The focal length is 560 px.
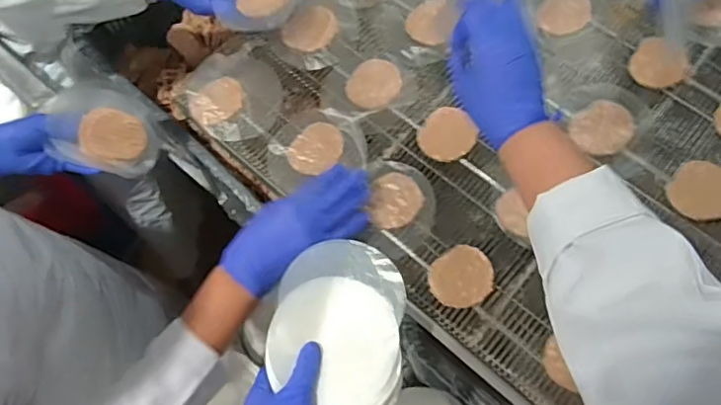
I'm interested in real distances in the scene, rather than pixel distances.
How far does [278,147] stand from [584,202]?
388 millimetres

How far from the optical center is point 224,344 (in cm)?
57.6

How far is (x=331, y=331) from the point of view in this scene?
21.30 inches

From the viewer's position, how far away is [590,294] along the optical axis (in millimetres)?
412

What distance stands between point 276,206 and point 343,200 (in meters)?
0.073

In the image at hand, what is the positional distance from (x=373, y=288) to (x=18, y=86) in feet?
2.347

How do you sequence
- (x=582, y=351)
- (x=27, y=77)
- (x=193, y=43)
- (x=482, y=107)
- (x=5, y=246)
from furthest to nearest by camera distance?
1. (x=193, y=43)
2. (x=27, y=77)
3. (x=5, y=246)
4. (x=482, y=107)
5. (x=582, y=351)

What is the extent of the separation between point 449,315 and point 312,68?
1.193 feet

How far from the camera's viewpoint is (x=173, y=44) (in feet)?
3.310

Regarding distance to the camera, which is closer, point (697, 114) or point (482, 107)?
point (482, 107)

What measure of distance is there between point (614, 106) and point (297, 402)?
50.6 centimetres

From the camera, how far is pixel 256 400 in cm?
51.1

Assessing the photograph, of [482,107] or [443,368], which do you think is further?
[443,368]

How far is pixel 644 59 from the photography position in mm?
696

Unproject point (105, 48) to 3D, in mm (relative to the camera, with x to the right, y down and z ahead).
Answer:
(-462, -278, 1019)

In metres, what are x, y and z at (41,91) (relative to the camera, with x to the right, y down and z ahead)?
(-0.505, -0.176, 0.895)

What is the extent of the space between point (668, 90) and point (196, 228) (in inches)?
35.74

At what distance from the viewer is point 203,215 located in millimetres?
1187

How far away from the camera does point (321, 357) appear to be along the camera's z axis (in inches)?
20.91

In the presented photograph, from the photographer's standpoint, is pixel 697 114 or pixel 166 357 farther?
pixel 697 114

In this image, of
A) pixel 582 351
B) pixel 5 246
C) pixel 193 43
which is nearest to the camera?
pixel 582 351

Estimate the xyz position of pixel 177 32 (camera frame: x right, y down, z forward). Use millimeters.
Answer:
(-328, -305, 1009)

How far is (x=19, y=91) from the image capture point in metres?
0.902
